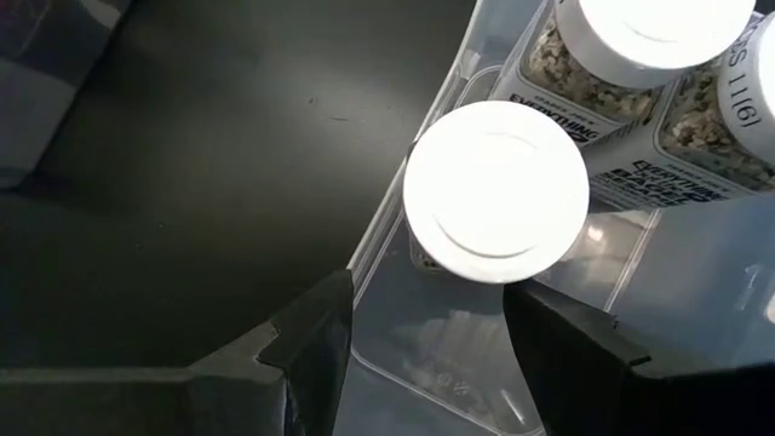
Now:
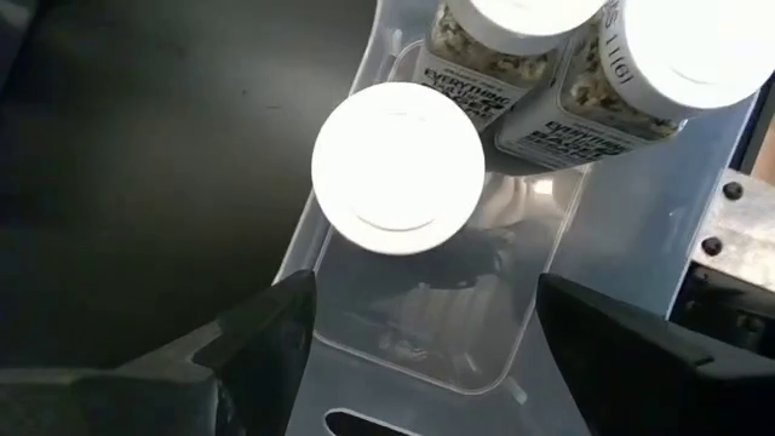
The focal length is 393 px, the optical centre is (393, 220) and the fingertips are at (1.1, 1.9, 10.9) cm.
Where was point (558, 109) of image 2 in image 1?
[654, 148]
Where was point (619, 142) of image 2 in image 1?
[715, 189]
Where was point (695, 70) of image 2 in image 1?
out of view
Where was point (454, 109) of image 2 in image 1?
[564, 137]
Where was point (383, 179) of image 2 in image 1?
[478, 200]
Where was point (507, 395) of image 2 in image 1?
out of view
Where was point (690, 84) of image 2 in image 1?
out of view
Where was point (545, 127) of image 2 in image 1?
[631, 166]
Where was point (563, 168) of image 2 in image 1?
[632, 210]
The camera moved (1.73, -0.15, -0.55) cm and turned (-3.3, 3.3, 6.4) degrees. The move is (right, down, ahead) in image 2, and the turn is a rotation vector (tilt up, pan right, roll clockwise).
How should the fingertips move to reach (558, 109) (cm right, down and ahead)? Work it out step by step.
In image 1: (654, 148)
Lens distortion: small
Corrected for the turn = (654, 148) rotated by (3.3, -3.3, -6.4) degrees = (615, 100)
Shift in x = 615 − 558 = 57 px
Pixels from centre = 615 − 393 = 222 px
Depth = (focal length × move right − pixels from centre × move ahead) / shift = (393 × 1.73 − 222 × (-0.55)) / 57 = (679.89 − (-122.1)) / 57 = 801.99 / 57 = 14.1 cm
Right of the camera = (x − centre x) × depth / focal length = (558 − 393) × 14.1 / 393 = 5.9 cm
Down from the camera = (y − centre y) × depth / focal length = (109 − 220) × 14.1 / 393 = -4.0 cm
Offset = (right, down, depth) − fingertips = (5.9, -4.0, 14.1) − (1.1, 1.9, 10.9) = (4.8, -5.9, 3.2) cm
Between the fingers? no
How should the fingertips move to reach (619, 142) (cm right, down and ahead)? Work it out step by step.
In image 1: (715, 189)
Lens distortion: small
Corrected for the turn = (715, 189) rotated by (3.3, -3.3, -6.4) degrees = (675, 135)
Shift in x = 675 − 619 = 56 px
Pixels from centre = 675 − 393 = 282 px
Depth = (focal length × move right − pixels from centre × move ahead) / shift = (393 × 1.73 − 282 × (-0.55)) / 56 = (679.89 − (-155.1)) / 56 = 834.99 / 56 = 14.9 cm
Right of the camera = (x − centre x) × depth / focal length = (619 − 393) × 14.9 / 393 = 8.6 cm
Down from the camera = (y − centre y) × depth / focal length = (142 − 220) × 14.9 / 393 = -3.0 cm
Offset = (right, down, depth) − fingertips = (8.6, -3.0, 14.9) − (1.1, 1.9, 10.9) = (7.5, -4.9, 4.0) cm
Between the fingers? no
